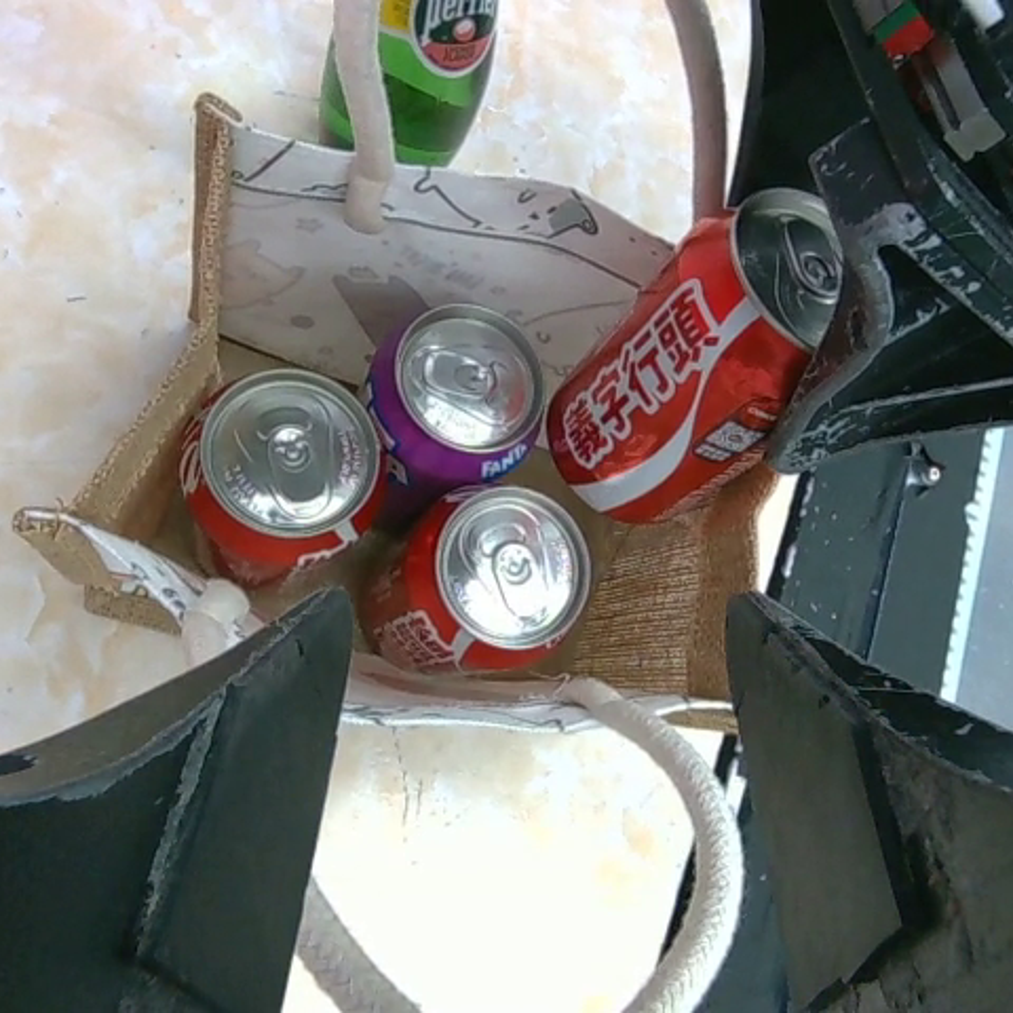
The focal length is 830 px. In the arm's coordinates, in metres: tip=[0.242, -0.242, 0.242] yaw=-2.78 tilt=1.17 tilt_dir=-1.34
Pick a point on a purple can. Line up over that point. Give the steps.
Purple can: pixel (454, 393)
Spot straight below the gripper: (412, 676)
Error right in the picture ≈ 0.003 m
Error up in the picture ≈ 0.091 m
Picture right, in the arm's axes = (cos(yaw), sin(yaw)) = (cos(-2.78), sin(-2.78)) = (-0.935, -0.354)
Picture up, in the arm's axes = (-sin(yaw), cos(yaw)) = (0.354, -0.935)
Move = error right × picture right + error up × picture up = 0.003 × (-0.935, -0.354) + 0.091 × (0.354, -0.935) = (0.029, -0.086) m
New position = tip + move = (0.242, -0.242) + (0.029, -0.086) = (0.271, -0.328) m
Distance to move = √(0.029² + (-0.086)²) = 0.091 m
Lined up before the move (within 0.02 m)? 0.091 ≥ 0.02, so no
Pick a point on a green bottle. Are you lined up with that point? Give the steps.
Green bottle: pixel (410, 51)
Spot straight below the gripper: (412, 676)
Error right in the picture ≈ -0.018 m
Error up in the picture ≈ 0.233 m
Picture right, in the arm's axes = (cos(yaw), sin(yaw)) = (cos(-2.78), sin(-2.78)) = (-0.935, -0.354)
Picture up, in the arm's axes = (-sin(yaw), cos(yaw)) = (0.354, -0.935)
Move = error right × picture right + error up × picture up = -0.018 × (-0.935, -0.354) + 0.233 × (0.354, -0.935) = (0.099, -0.211) m
New position = tip + move = (0.242, -0.242) + (0.099, -0.211) = (0.341, -0.453) m
Distance to move = √(0.099² + (-0.211)²) = 0.233 m
Lined up (within 0.02 m)? 0.233 ≥ 0.02, so no
